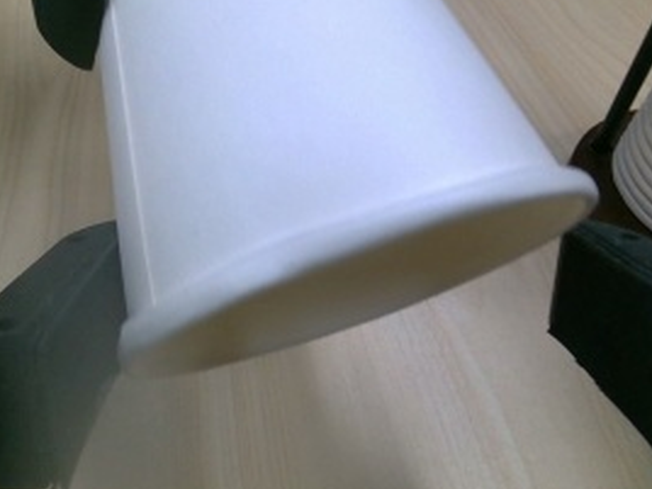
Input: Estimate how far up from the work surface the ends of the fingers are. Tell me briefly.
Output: The tips are 3.0 inches up.
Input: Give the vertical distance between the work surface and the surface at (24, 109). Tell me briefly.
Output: It's 0.0 inches up.
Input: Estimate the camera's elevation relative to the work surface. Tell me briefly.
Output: It's 6.7 inches up.
